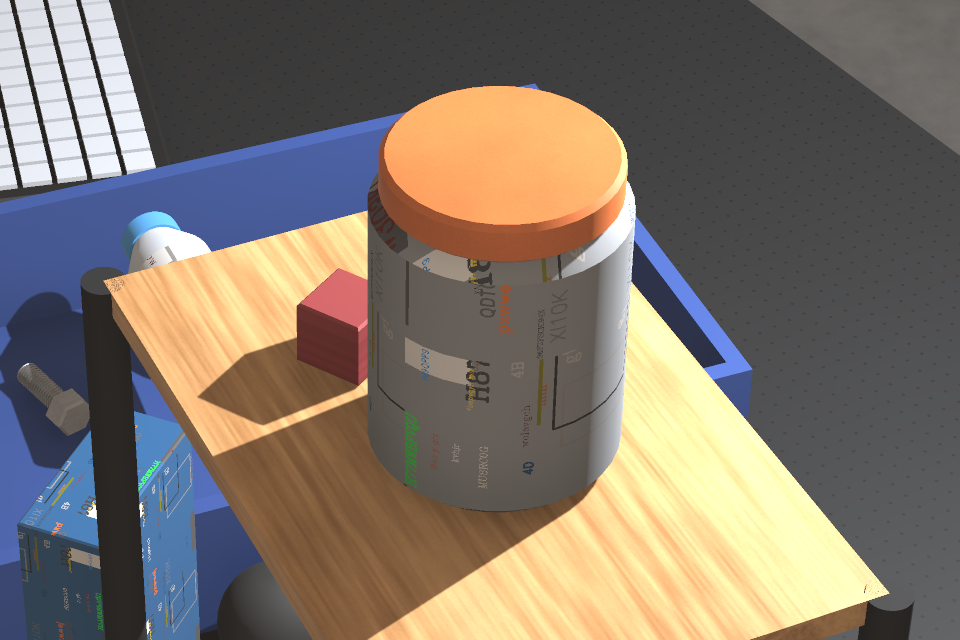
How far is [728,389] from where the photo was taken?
155.0cm

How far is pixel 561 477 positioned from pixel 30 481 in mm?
563

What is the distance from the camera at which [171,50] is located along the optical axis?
188.5 centimetres

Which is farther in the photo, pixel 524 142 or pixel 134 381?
pixel 134 381

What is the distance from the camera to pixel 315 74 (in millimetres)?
1869

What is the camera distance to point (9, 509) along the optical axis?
156.5 cm

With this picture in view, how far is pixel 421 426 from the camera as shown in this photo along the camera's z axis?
106.4 cm

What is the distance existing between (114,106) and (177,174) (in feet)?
0.531

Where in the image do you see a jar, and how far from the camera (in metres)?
(498, 298), 1.021 metres

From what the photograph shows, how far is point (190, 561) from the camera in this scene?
1.408 metres

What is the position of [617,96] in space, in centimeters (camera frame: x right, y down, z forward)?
(7.9, -12.9, 185.8)

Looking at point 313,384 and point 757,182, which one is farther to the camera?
point 757,182

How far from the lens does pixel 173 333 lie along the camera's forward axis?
1.157 m

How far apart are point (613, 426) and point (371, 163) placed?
2.103 ft

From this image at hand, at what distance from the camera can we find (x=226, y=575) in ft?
4.886

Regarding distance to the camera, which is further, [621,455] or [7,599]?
[7,599]

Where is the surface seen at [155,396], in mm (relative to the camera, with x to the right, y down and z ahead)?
(-165, 39, 1634)

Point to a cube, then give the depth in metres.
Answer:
[335, 327], 1.125 metres

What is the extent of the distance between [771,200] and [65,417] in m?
0.426
